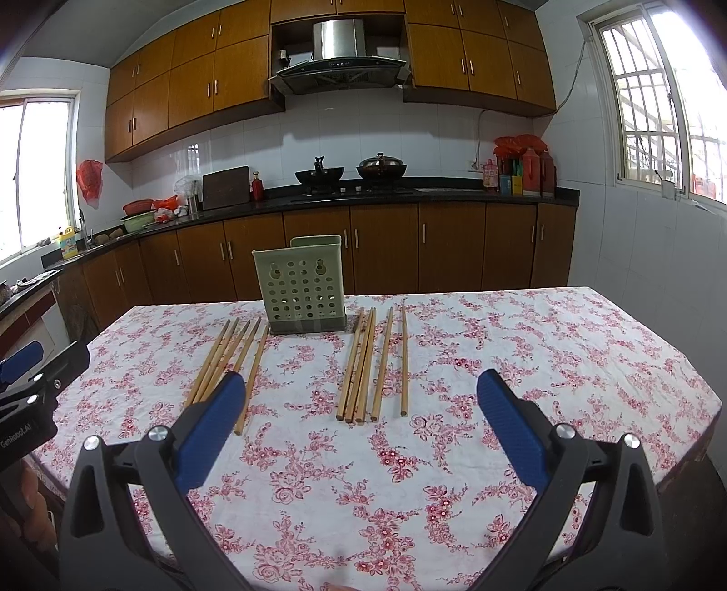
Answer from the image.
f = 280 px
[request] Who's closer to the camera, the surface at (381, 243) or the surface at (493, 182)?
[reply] The surface at (381, 243)
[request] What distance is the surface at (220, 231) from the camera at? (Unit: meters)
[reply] Approximately 1.51 m
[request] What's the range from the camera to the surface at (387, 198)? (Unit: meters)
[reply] Approximately 1.47 m
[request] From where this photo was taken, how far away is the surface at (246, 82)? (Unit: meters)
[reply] Approximately 1.30 m
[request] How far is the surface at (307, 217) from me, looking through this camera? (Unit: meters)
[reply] Approximately 1.50 m
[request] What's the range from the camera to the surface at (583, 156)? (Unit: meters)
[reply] Approximately 1.25 m
